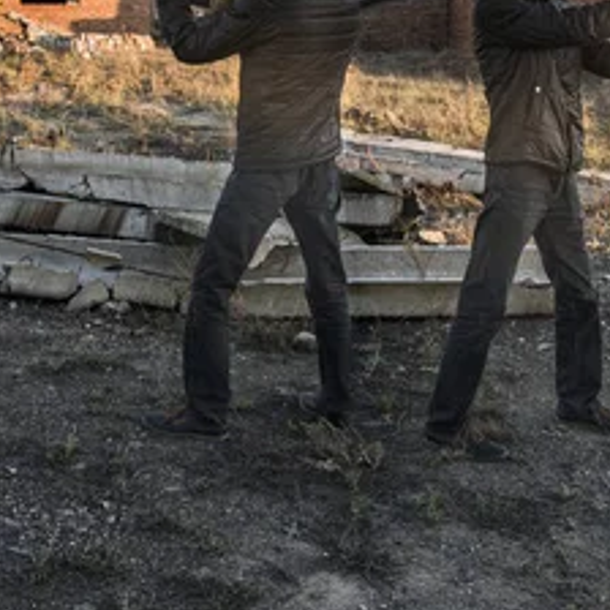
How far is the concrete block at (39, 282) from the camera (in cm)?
555.5
